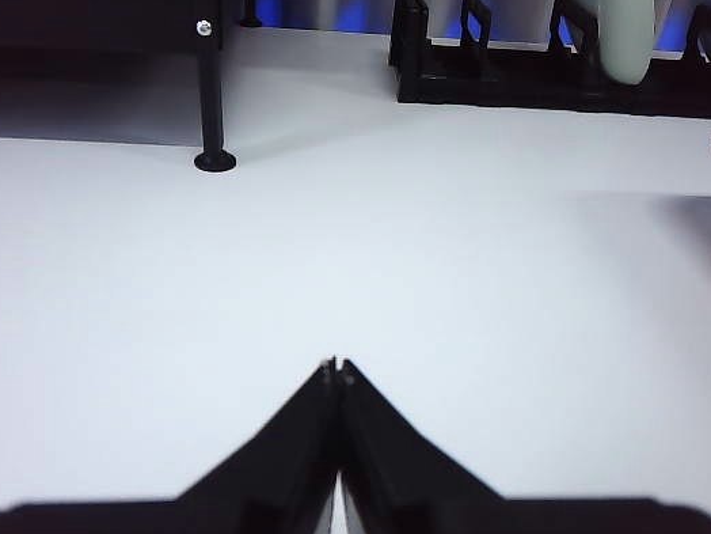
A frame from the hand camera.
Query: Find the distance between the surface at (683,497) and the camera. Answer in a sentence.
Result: The surface at (683,497) sits about 9.3 in away.
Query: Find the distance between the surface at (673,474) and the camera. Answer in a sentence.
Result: The surface at (673,474) sits about 9.6 in away.
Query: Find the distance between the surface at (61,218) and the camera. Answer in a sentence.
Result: The surface at (61,218) sits about 14.0 in away.
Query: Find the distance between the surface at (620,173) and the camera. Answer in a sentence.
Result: The surface at (620,173) sits about 18.0 in away.
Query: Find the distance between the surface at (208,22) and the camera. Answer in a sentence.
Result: The surface at (208,22) sits about 14.1 in away.
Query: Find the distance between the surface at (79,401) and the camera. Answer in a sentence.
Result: The surface at (79,401) sits about 9.8 in away.
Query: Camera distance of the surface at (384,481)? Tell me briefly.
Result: Around 3.3 in.
